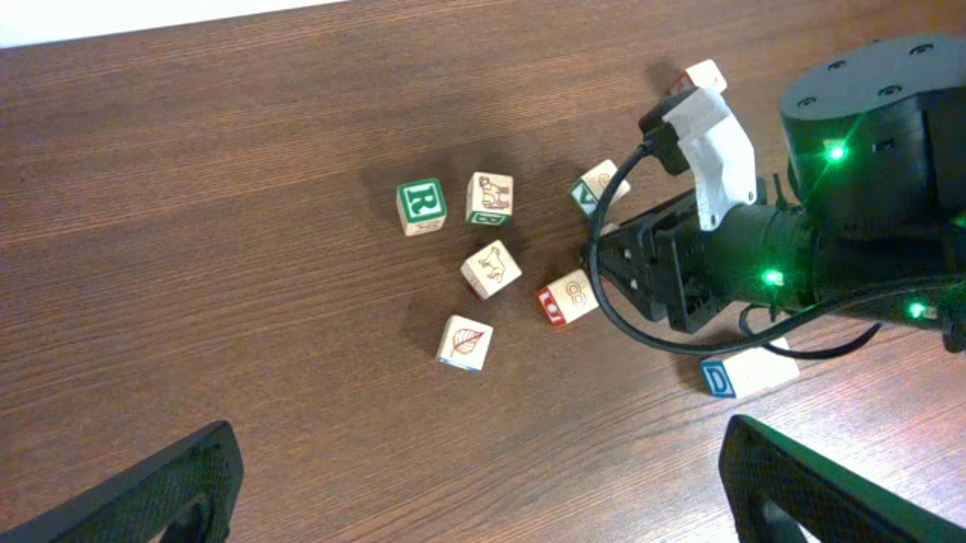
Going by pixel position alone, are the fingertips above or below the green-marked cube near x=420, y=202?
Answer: below
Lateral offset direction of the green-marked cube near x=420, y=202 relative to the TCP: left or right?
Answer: left
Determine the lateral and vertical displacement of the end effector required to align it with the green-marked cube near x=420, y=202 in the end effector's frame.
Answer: left by 4.5 cm; down by 3.7 cm
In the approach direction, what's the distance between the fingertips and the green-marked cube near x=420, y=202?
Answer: about 26.4 cm
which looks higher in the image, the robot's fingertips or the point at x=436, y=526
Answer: the robot's fingertips
